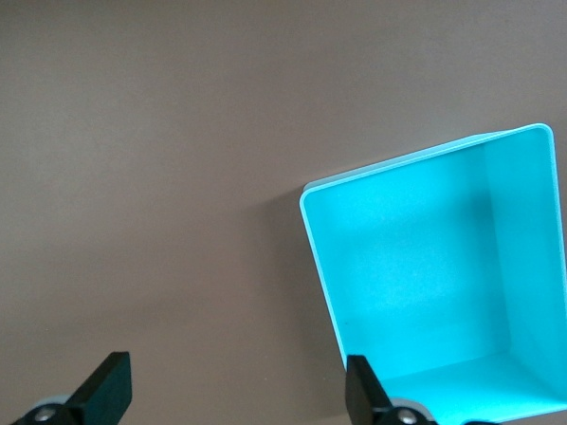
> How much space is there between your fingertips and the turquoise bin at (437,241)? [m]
The gap is 0.380 m.
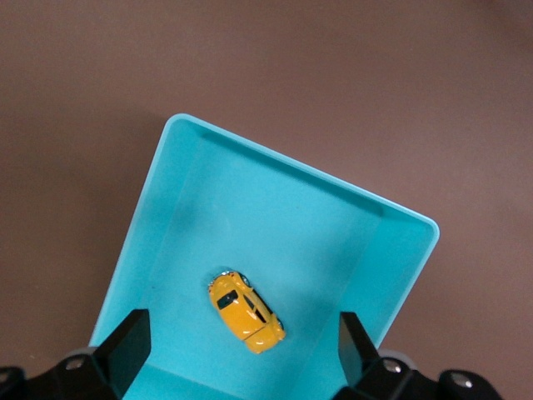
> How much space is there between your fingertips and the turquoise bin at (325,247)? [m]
The gap is 0.223 m.
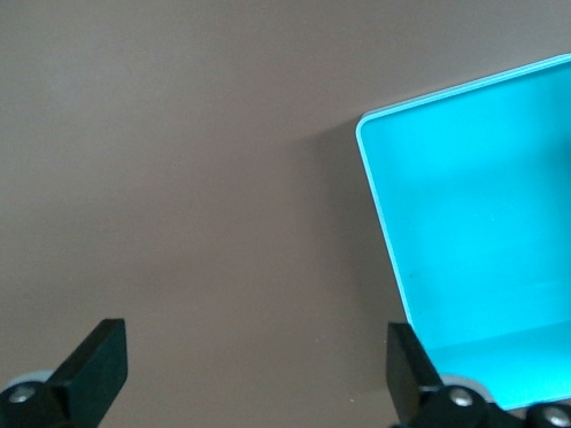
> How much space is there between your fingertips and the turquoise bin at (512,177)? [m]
The gap is 0.407 m.
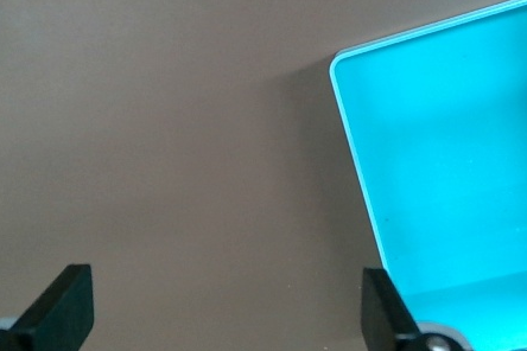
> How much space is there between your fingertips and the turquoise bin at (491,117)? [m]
The gap is 0.407 m.
